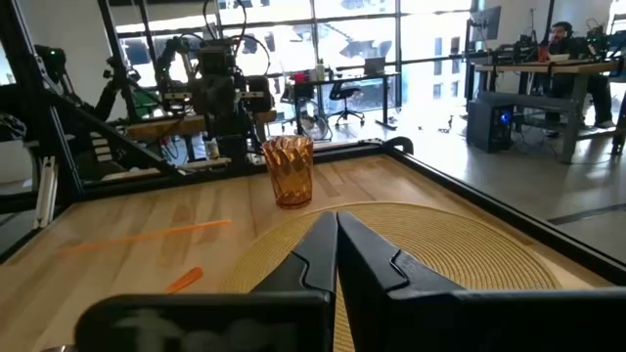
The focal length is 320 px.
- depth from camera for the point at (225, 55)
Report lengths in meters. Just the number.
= 0.566
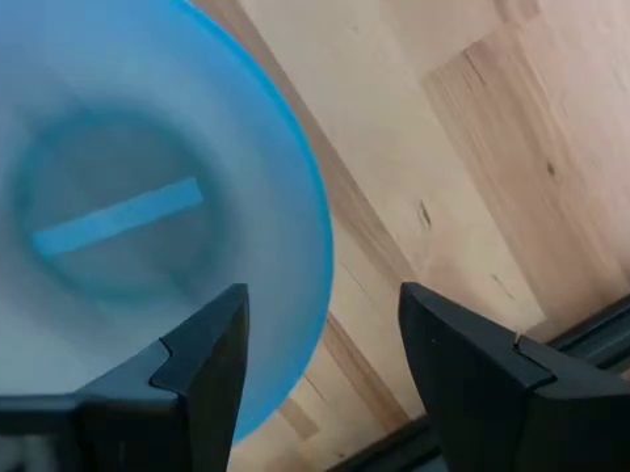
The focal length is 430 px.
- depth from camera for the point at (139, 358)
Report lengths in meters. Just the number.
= 0.066
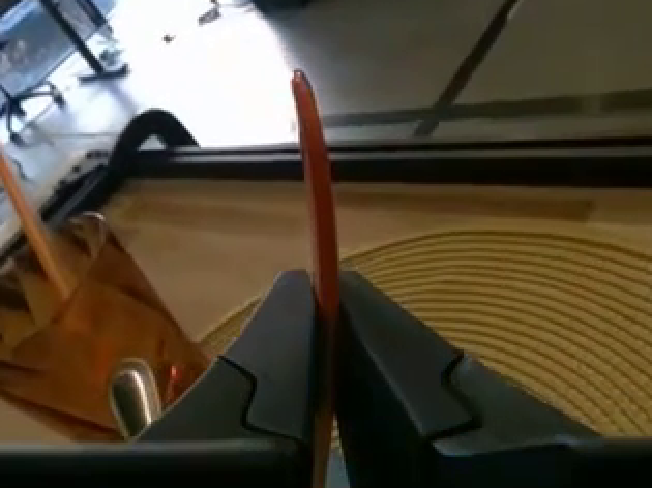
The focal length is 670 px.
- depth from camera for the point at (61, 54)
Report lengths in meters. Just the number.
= 4.160
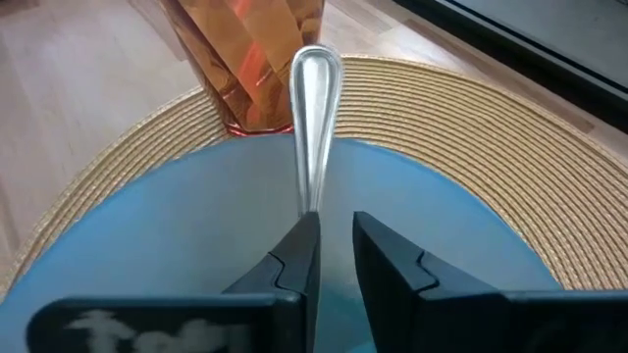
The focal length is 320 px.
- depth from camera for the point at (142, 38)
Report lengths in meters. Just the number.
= 0.280
